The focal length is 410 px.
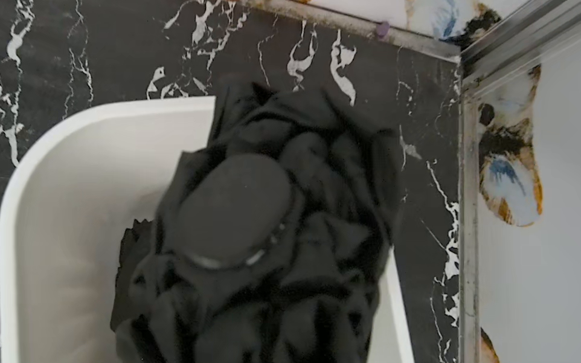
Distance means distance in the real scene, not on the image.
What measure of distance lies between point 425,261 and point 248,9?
0.254m

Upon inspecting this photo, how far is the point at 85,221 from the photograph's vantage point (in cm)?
19.8

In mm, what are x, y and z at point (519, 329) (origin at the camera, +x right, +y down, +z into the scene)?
(199, 122, 375)

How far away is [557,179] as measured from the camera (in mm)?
365

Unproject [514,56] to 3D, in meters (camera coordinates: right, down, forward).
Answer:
(0.209, -0.109, 0.406)

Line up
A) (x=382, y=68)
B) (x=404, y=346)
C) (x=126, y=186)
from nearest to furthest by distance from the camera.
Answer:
1. (x=404, y=346)
2. (x=126, y=186)
3. (x=382, y=68)

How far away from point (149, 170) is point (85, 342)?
0.090 m

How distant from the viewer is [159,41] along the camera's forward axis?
0.322 meters

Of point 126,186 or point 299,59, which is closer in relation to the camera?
point 126,186

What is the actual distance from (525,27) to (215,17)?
28.1 centimetres

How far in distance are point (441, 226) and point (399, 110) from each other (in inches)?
4.06

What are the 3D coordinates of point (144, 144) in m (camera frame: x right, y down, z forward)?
(-0.072, -0.017, 0.192)

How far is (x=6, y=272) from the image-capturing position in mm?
141

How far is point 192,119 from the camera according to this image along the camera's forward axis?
0.189 metres

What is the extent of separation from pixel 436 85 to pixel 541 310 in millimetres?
203

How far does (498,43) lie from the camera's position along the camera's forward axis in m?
0.413

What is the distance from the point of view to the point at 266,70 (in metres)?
0.347

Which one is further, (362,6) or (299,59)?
(362,6)

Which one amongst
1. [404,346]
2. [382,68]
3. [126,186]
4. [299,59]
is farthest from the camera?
[382,68]

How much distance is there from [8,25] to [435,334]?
406 mm

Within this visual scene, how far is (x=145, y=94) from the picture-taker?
1.016ft

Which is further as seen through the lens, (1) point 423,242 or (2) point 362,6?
(2) point 362,6

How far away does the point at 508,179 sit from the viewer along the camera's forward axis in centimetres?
40.8
